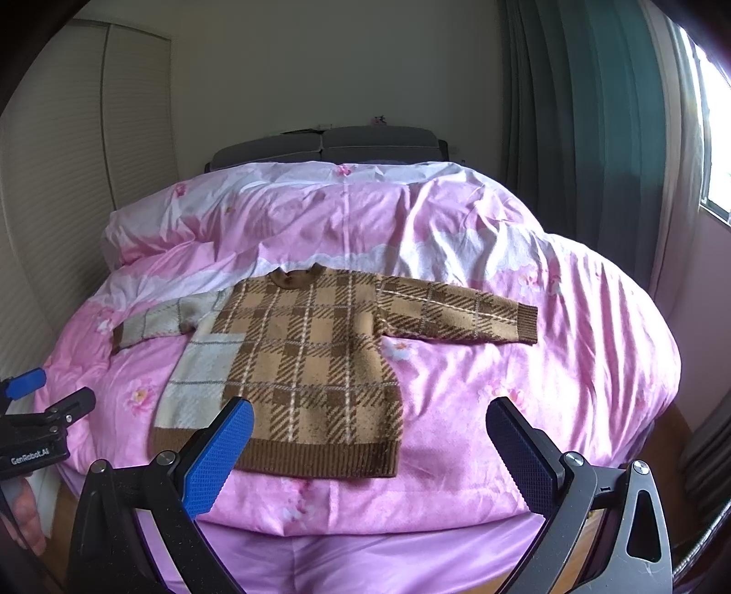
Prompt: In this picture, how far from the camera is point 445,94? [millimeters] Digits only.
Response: 1799

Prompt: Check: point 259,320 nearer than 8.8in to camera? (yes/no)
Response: no

